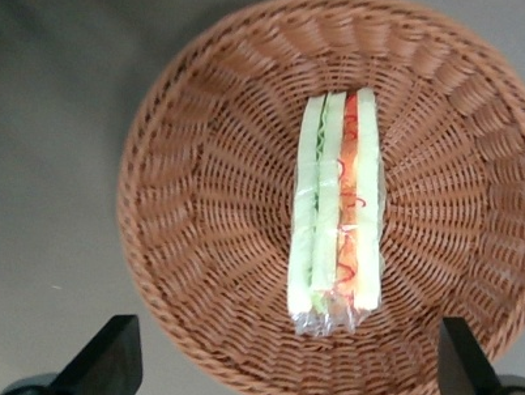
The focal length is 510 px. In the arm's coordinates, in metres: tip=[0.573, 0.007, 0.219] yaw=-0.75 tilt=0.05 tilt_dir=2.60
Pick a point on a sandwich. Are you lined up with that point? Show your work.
Sandwich: at (334, 220)
Going straight down, the gripper lands at: (319, 216)
Offset right in the picture ≈ 0.008 m
Offset up in the picture ≈ -0.002 m
Picture right, in the arm's axes = (cos(yaw), sin(yaw)) = (cos(-0.75), sin(-0.75)) = (0.732, -0.682)
Picture up, in the arm's axes = (-sin(yaw), cos(yaw)) = (0.682, 0.732)
Move = offset right × picture right + offset up × picture up = 0.008 × (0.732, -0.682) + (-0.002) × (0.682, 0.732) = (0.004, -0.007) m
Goal = tip + move = (0.573, 0.007) + (0.004, -0.007) = (0.577, 0.000) m
Distance to move = √(0.004² + (-0.007)²) = 0.008 m
Lined up (within 0.02 m)? 0.008 < 0.02, so yes
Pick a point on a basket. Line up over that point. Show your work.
Basket: at (184, 233)
Going straight down, the gripper lands at: (319, 216)
Offset right in the picture ≈ -0.107 m
Offset up in the picture ≈ -0.038 m
Picture right, in the arm's axes = (cos(yaw), sin(yaw)) = (cos(-0.75), sin(-0.75)) = (0.732, -0.682)
Picture up, in the arm's axes = (-sin(yaw), cos(yaw)) = (0.682, 0.732)
Move = offset right × picture right + offset up × picture up = -0.107 × (0.732, -0.682) + (-0.038) × (0.682, 0.732) = (-0.104, 0.045) m
Goal = tip + move = (0.573, 0.007) + (-0.104, 0.045) = (0.469, 0.052) m
Distance to move = √((-0.104)² + 0.045²) = 0.113 m
Lined up before moving (within 0.02 m)? 0.113 ≥ 0.02, so no
